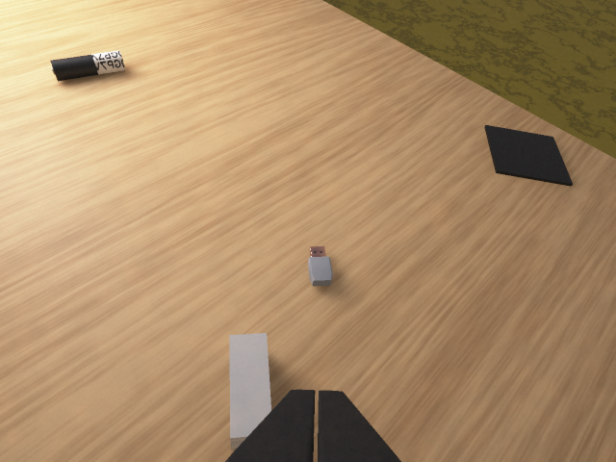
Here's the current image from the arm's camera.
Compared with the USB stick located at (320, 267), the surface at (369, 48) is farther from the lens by 25.5 cm.
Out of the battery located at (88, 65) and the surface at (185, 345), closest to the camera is the surface at (185, 345).
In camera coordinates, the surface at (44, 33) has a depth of 50.6 cm.
